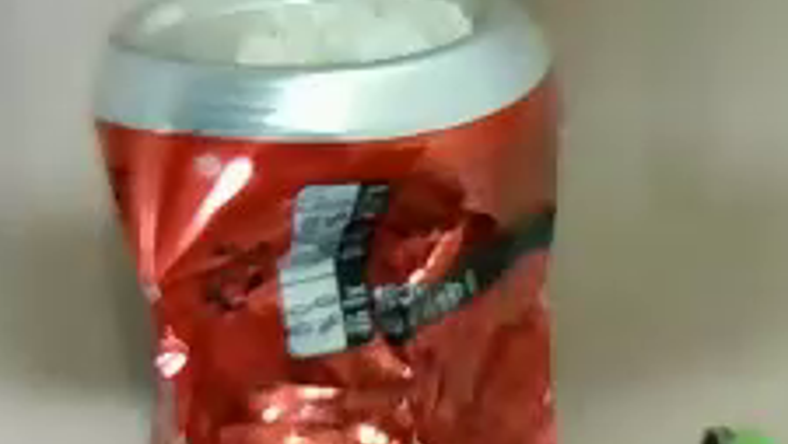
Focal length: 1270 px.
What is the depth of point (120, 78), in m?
0.127
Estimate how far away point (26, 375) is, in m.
0.182
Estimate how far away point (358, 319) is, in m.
0.127
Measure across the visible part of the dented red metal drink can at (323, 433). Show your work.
Physical span ≈ 4.6 cm
Endpoints: (152, 433), (555, 433)
Apparent span = 555 - 152 = 403 px
